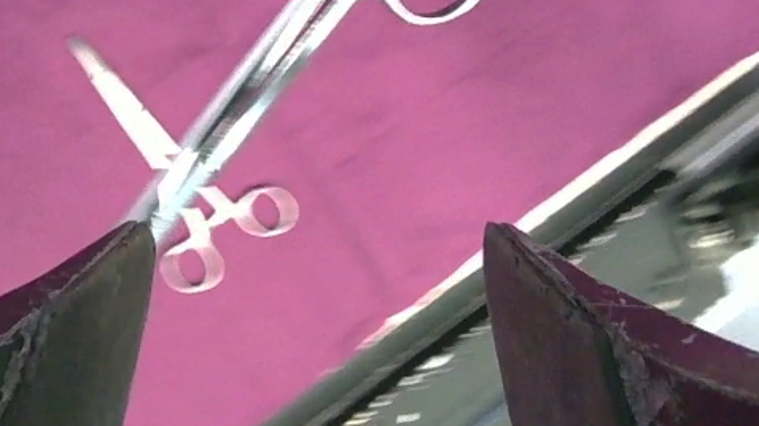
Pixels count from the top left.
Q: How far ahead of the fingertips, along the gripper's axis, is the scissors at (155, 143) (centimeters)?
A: About 12.6 cm.
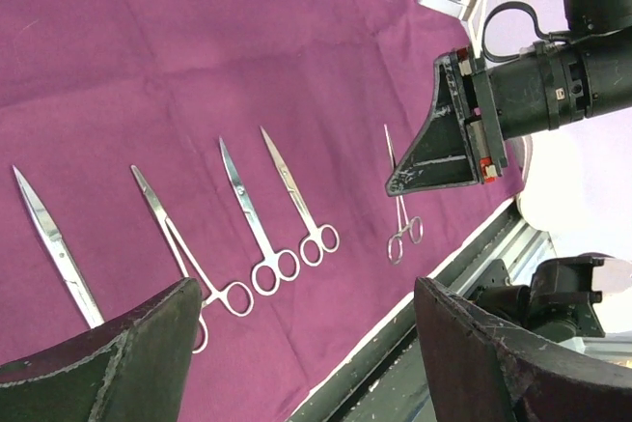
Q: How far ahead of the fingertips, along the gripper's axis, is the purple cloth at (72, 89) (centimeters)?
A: About 17.0 cm.
